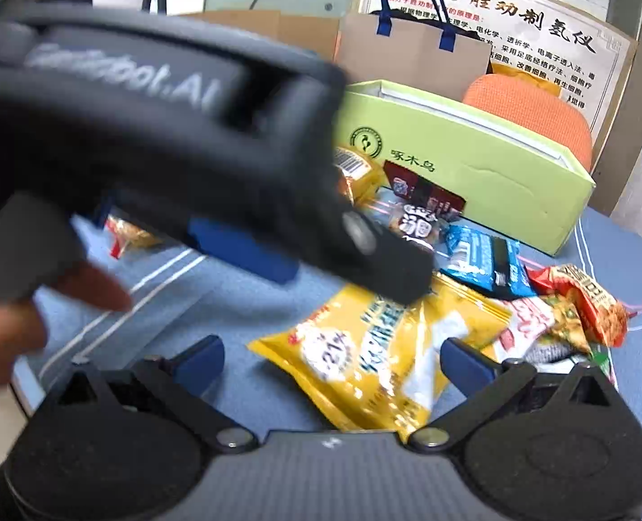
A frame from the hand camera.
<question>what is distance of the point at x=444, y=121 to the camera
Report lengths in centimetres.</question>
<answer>about 27.6 cm</answer>
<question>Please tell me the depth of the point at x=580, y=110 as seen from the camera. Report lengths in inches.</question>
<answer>about 30.2 in</answer>
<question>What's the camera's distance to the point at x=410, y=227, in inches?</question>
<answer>about 9.5 in</answer>
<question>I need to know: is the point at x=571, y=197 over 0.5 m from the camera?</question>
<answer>no</answer>
